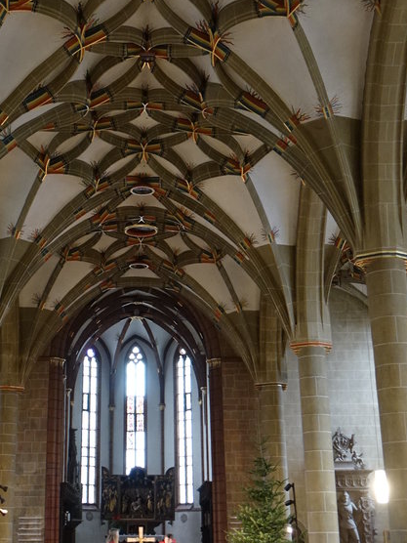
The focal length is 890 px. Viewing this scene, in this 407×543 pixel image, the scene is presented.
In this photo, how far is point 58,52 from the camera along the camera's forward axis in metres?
15.7

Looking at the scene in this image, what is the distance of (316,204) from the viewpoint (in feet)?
64.9

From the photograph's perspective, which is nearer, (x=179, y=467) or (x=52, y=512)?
(x=52, y=512)

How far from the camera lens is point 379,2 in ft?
44.0

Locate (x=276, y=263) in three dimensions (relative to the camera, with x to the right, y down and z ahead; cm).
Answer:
(167, -21, 2058)

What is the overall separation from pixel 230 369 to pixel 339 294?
481 cm

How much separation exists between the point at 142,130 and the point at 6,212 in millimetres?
3759

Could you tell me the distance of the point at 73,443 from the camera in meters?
34.9

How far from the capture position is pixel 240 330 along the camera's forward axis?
27240mm

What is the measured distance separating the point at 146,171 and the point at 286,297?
18.2 feet

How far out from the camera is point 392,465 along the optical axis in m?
13.3

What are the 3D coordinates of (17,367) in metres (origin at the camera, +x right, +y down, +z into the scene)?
(-5.50, 2.81, 26.22)

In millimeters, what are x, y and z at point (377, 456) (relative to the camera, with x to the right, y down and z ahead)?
(4855, 5154, 25860)

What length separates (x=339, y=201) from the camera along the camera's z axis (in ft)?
48.3

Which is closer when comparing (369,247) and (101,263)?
(369,247)

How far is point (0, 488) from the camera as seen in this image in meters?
25.4

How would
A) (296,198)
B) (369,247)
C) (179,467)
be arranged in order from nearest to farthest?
(369,247), (296,198), (179,467)

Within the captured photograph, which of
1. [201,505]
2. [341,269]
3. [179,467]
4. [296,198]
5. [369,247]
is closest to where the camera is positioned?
[369,247]

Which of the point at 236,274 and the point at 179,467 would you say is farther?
the point at 179,467

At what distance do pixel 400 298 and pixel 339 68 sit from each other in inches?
153

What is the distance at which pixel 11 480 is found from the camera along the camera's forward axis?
26703 mm

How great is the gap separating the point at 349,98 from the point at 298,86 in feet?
3.26

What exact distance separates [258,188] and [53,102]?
17.8 ft
